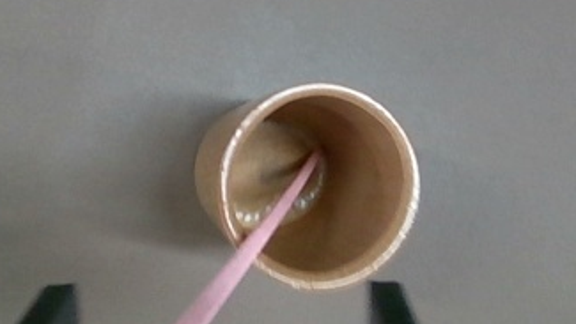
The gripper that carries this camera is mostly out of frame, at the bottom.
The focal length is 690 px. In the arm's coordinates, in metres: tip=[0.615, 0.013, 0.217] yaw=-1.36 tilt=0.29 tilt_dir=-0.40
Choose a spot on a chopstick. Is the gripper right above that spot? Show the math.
Chopstick: at (229, 282)
Spot straight below the gripper: (179, 220)
Offset right in the picture ≈ 0.009 m
Offset up in the picture ≈ -0.005 m
Picture right, in the arm's axes = (cos(yaw), sin(yaw)) = (cos(-1.36), sin(-1.36)) = (0.209, -0.978)
Picture up, in the arm's axes = (-sin(yaw), cos(yaw)) = (0.978, 0.209)
Move = offset right × picture right + offset up × picture up = 0.009 × (0.209, -0.978) + (-0.005) × (0.978, 0.209) = (-0.003, -0.010) m
New position = tip + move = (0.615, 0.013) + (-0.003, -0.010) = (0.612, 0.003) m
Distance to move = √((-0.003)² + (-0.010)²) = 0.010 m
Lined up (within 0.02 m)? 0.010 < 0.02, so yes
